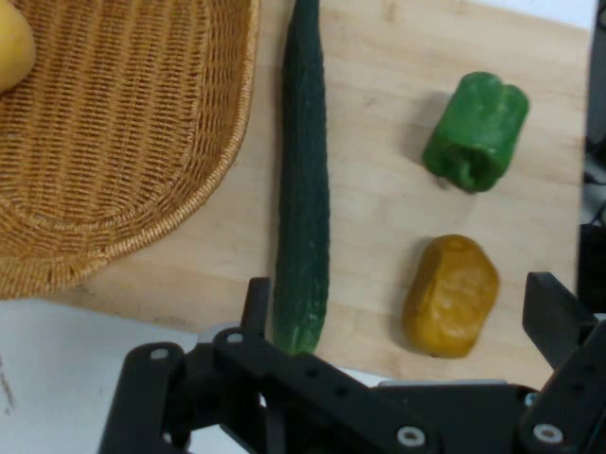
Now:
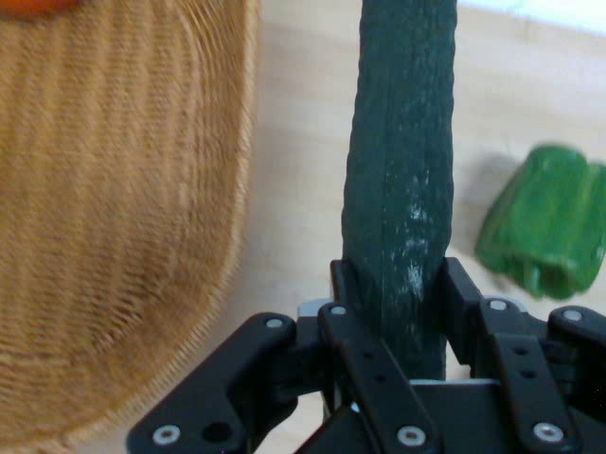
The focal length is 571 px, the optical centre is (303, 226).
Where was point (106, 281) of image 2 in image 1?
[131, 167]
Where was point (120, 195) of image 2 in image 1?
[144, 104]
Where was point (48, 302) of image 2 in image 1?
[83, 181]
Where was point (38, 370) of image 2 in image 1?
[72, 231]
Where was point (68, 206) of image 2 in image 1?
[102, 110]
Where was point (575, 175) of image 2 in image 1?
[494, 91]
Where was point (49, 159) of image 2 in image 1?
[88, 74]
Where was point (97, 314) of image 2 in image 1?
[123, 191]
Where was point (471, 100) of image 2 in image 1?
[420, 53]
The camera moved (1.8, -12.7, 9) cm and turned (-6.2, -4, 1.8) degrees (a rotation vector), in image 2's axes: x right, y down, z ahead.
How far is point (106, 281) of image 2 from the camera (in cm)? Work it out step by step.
In image 1: (131, 167)
Lens distortion: small
With the camera's turn undone = (131, 167) rotated by (6.2, 4, -1.8) degrees = (169, 110)
Parallax in y = 110 - 281 = -171 px
Pixels from centre = 110 - 226 = -116 px
Depth = (focal length * move down - pixels from centre * move ahead) / parallax = (571 * (-12.7) - (-116) * 9) / (-171) = (-7251.7 - (-1044)) / (-171) = -6207.7 / (-171) = 36.3 cm
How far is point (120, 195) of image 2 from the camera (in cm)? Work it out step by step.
In image 1: (144, 104)
Lens distortion: small
With the camera's turn undone = (144, 104) rotated by (6.2, 4, -1.8) degrees = (178, 45)
Parallax in y = 45 - 195 = -150 px
Pixels from centre = 45 - 226 = -181 px
Depth = (focal length * move down - pixels from centre * move ahead) / parallax = (571 * (-12.7) - (-181) * 9) / (-150) = (-7251.7 - (-1629)) / (-150) = -5622.7 / (-150) = 37.5 cm
